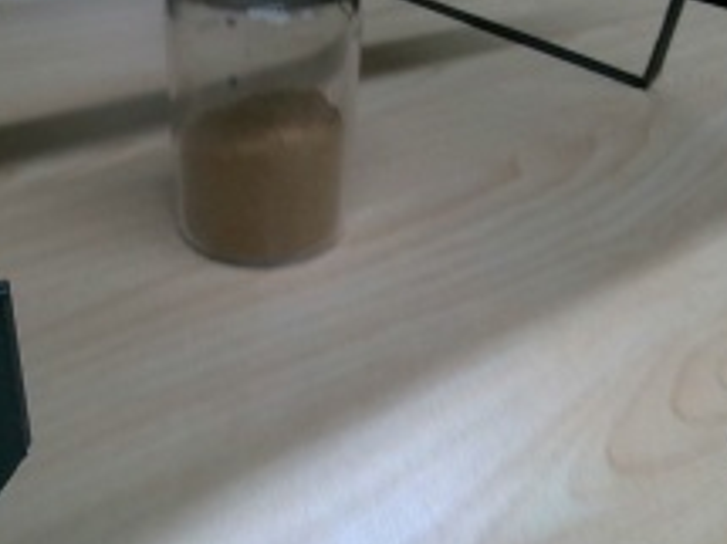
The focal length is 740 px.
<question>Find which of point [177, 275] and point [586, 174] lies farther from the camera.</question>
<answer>Point [586, 174], by depth.</answer>
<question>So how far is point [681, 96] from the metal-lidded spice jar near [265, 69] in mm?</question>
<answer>My estimate is 229 millimeters.</answer>
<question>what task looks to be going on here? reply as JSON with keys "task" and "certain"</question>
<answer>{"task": "possibly approaching a jar to pick it up", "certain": false}</answer>
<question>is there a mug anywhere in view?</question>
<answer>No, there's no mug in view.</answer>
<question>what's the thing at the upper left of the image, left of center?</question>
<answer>clear jar of brown powder</answer>
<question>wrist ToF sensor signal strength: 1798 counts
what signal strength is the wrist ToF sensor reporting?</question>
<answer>It's reporting 1798 counts.</answer>
